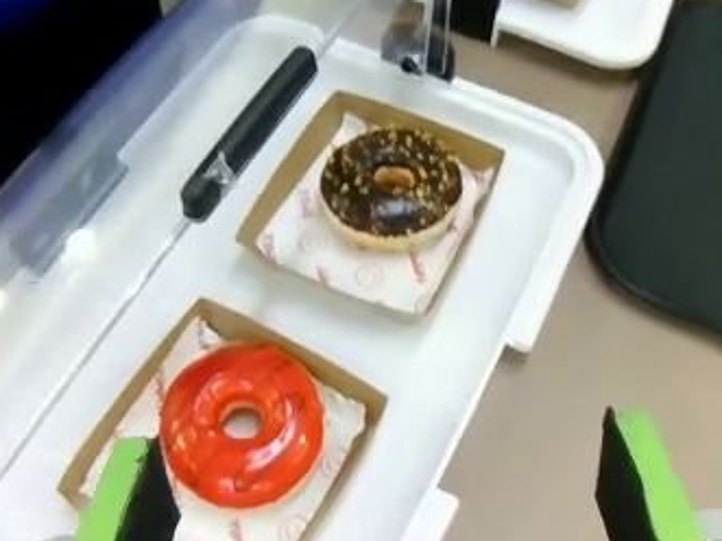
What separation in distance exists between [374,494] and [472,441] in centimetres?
6.7

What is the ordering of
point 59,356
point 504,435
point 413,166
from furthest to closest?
point 413,166 → point 504,435 → point 59,356

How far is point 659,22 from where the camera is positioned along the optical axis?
23.95 inches

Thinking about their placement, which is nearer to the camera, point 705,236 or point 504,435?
point 504,435

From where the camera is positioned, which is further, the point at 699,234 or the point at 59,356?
the point at 699,234

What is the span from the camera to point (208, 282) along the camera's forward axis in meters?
0.51

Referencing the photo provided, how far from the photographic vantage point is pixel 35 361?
0.29m

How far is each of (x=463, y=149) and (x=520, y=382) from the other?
16.6 centimetres

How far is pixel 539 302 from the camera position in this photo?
0.48 metres

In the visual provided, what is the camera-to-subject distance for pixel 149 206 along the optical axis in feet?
1.01

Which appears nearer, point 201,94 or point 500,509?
point 201,94

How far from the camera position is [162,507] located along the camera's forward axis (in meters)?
0.13

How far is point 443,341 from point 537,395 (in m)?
0.07

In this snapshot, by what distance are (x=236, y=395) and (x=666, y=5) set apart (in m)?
0.48

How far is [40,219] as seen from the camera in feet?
1.03

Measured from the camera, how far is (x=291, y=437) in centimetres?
41.2

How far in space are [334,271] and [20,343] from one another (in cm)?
24.3

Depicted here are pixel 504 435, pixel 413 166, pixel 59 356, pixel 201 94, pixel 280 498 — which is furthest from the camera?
pixel 413 166

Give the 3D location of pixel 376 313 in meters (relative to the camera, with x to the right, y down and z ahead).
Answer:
(0.010, 0.027, 0.491)

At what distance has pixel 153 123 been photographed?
1.119 feet

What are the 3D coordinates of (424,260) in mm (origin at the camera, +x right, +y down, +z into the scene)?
(41, -6, 507)

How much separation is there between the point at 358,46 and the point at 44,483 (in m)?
0.39

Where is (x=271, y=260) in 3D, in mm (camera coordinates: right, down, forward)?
(-56, -6, 495)
